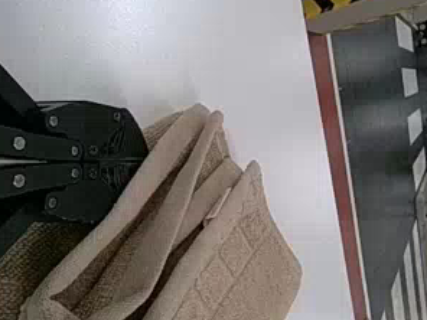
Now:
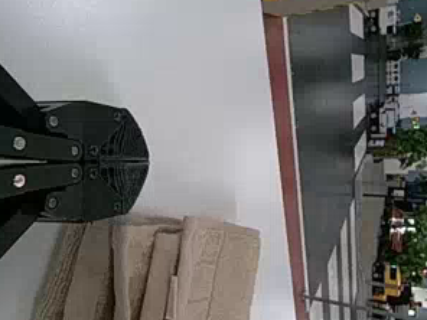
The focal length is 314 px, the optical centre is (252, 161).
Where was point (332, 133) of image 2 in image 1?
[386, 150]
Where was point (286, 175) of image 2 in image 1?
[339, 193]
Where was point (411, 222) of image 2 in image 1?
out of view
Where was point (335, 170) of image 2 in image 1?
[392, 189]
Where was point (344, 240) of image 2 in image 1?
[408, 266]
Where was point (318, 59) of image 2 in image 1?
[365, 75]
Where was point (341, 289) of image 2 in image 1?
[409, 319]
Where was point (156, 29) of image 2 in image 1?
out of view
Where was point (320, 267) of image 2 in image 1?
[383, 295]
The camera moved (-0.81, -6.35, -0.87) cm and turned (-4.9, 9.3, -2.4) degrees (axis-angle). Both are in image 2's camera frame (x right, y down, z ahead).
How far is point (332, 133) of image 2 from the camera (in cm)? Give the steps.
Same point in image 1: (386, 150)
Lens distortion: small
Corrected for the turn = (386, 150) rotated by (4.9, -9.3, 2.4) degrees = (331, 129)
Parallax in y = 129 - 133 = -4 px, too small to triangulate
Depth by eye ≈ 471.5 cm
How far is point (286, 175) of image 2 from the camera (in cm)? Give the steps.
Same point in image 1: (339, 193)
Lens distortion: small
Corrected for the turn = (339, 193) rotated by (4.9, -9.3, 2.4) degrees = (285, 168)
Parallax in y = 168 - 175 = -7 px, too small to triangulate
Depth by eye ≈ 289.4 cm
